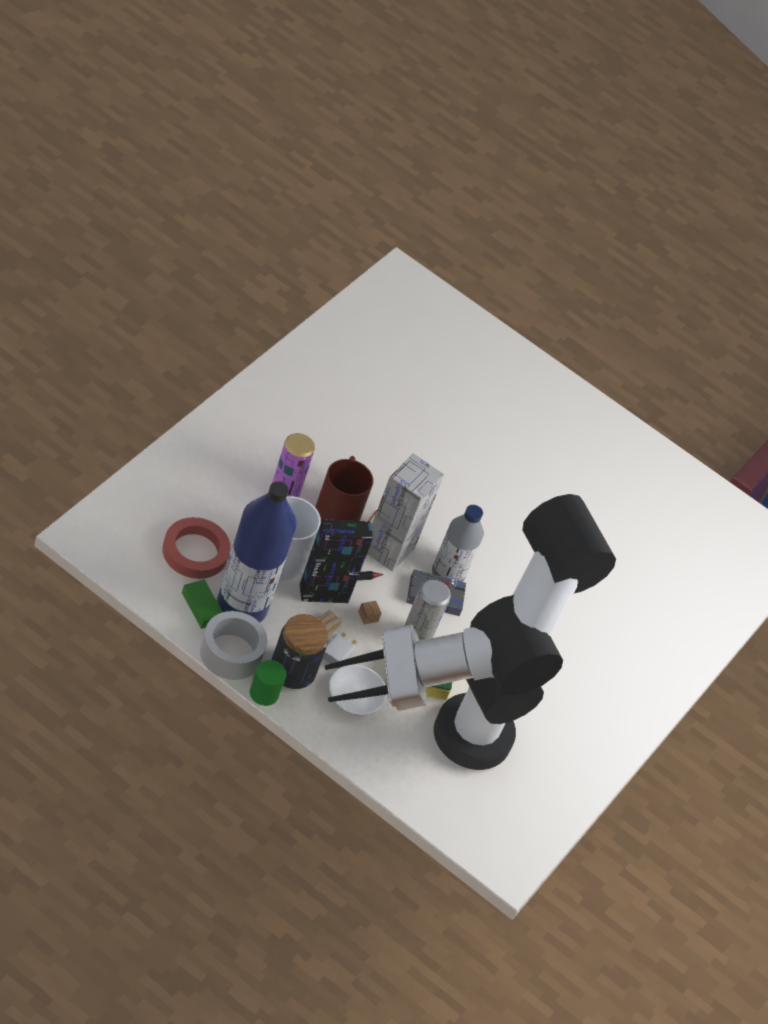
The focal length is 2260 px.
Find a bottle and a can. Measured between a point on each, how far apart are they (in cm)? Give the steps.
Bottle: at (258, 554), depth: about 359.5 cm
Can: at (428, 608), depth: about 370.6 cm
Difference across the image: about 28.7 cm
Depth difference = 370.6 - 359.5 = 11.1 cm
Distance = sqrt(difference across the image^2 + depth difference^2) = sqrt(28.7^2 + 11.1^2) = 30.8 cm
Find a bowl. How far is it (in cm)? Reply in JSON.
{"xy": [357, 682], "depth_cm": 372.2}
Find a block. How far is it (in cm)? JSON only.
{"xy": [201, 602], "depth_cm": 372.6}
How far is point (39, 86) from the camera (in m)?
5.59
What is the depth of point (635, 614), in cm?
395.8
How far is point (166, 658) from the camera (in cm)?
461.9
